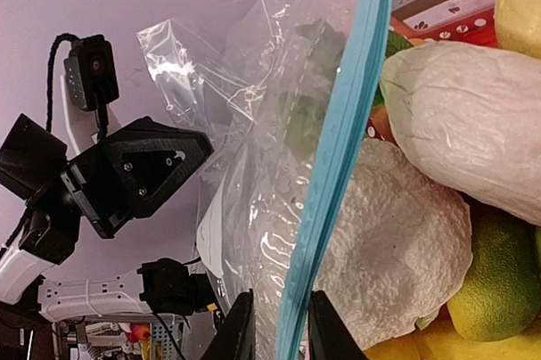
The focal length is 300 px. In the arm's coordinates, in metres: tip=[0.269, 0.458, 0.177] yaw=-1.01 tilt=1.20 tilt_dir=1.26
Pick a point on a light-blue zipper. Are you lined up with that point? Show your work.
Light-blue zipper: pixel (315, 233)
Spot straight below the gripper: (351, 292)
Gap right in the image ≈ 0.014 m (measured parallel to the ground, though from here the point appears left of the landing spot)
Gap up in the image ≈ 0.023 m
Image right, in the arm's axes = (cos(yaw), sin(yaw)) = (cos(-1.01), sin(-1.01)) = (0.532, -0.847)
Image up, in the arm's axes = (-sin(yaw), cos(yaw)) = (0.847, 0.532)
Move = gap right × image right + gap up × image up = 0.014 × (0.532, -0.847) + 0.023 × (0.847, 0.532) = (0.027, 0.000) m
New position = tip + move = (0.269, 0.458) + (0.027, 0.000) = (0.296, 0.458) m
Distance to move = √(0.027² + 0.000²) = 0.027 m
Lined up (within 0.02 m)? 0.027 ≥ 0.02, so no
